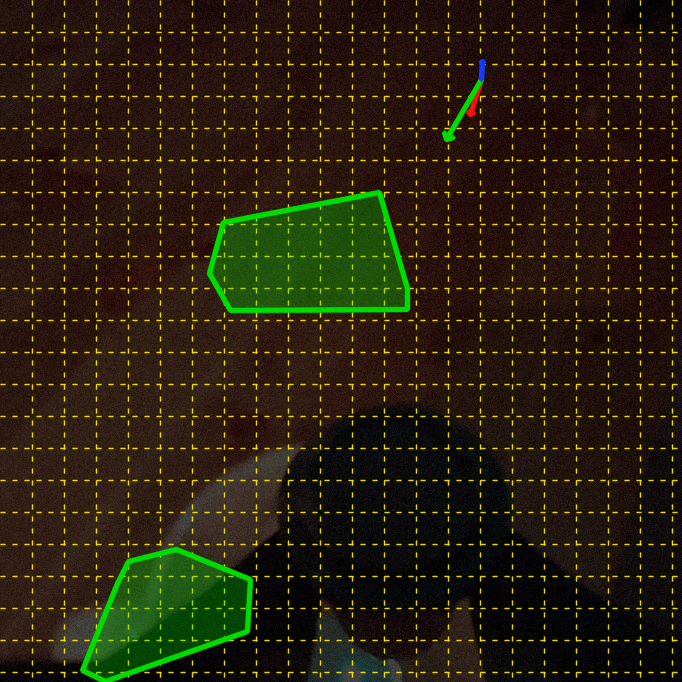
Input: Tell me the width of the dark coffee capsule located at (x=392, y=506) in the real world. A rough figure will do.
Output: 3 cm
